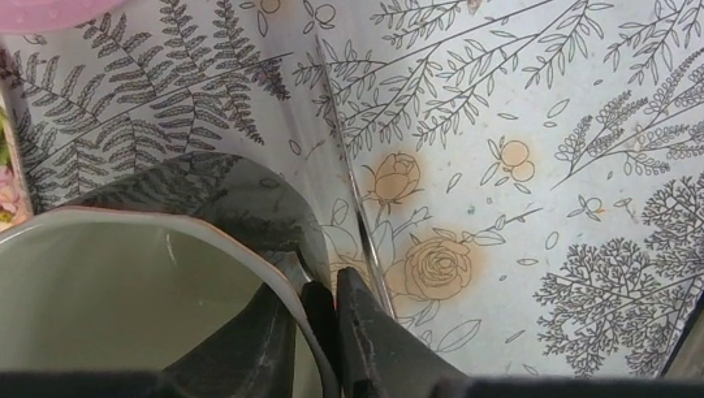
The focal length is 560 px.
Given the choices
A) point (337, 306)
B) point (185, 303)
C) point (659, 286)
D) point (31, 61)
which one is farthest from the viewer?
point (659, 286)

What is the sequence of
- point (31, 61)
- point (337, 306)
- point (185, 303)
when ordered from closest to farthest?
point (337, 306) → point (185, 303) → point (31, 61)

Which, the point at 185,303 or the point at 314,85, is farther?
the point at 314,85

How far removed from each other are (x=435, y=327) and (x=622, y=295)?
0.243 feet

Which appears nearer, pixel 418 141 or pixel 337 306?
pixel 337 306

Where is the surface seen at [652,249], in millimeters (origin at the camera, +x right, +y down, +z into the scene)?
(115, 19, 221)

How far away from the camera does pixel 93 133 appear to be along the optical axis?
0.21 m

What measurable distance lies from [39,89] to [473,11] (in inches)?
6.32

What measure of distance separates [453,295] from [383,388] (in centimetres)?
15.9

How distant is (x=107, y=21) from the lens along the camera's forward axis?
19.9cm

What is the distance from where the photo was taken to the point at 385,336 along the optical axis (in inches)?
3.75

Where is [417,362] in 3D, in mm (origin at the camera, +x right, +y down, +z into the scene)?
(10, 24, 84)

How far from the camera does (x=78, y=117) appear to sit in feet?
0.68

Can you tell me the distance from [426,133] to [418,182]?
1.9 cm

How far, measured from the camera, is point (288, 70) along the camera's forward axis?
0.668 feet

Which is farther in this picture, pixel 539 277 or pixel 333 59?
pixel 539 277

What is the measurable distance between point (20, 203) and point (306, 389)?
0.518ft

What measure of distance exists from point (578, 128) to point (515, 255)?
5.3cm

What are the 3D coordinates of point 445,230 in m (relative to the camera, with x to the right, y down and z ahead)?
(0.036, 0.012, 0.219)

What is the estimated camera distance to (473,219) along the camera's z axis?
0.714ft

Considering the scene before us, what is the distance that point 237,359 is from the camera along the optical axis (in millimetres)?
83

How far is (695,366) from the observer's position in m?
0.23

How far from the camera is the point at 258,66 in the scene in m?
0.20
